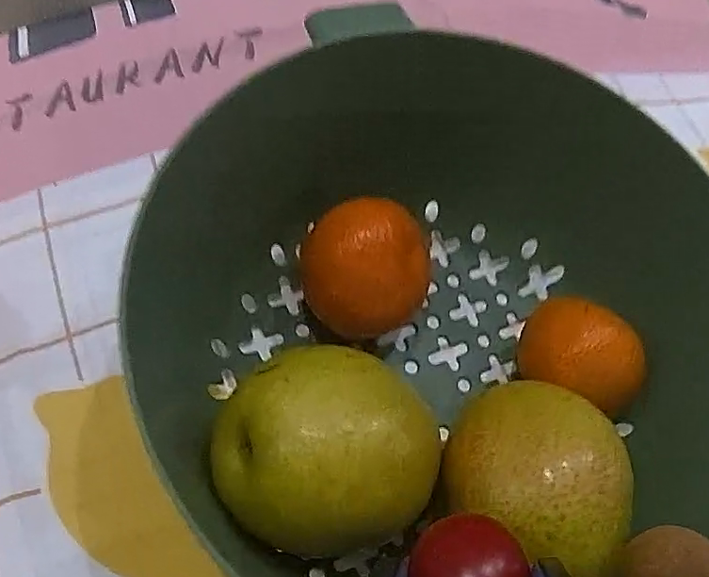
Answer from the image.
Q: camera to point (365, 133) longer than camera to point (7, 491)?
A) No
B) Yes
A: B
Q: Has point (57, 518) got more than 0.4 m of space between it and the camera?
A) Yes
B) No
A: B
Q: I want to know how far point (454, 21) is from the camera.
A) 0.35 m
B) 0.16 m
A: A
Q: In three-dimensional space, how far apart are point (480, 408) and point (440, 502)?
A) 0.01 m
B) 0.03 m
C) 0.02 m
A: B
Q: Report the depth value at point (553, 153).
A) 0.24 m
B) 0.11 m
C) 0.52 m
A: A
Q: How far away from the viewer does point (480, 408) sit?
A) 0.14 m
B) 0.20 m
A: B
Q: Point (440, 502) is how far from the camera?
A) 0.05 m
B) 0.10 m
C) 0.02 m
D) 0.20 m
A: D
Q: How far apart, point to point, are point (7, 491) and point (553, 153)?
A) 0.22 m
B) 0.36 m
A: A
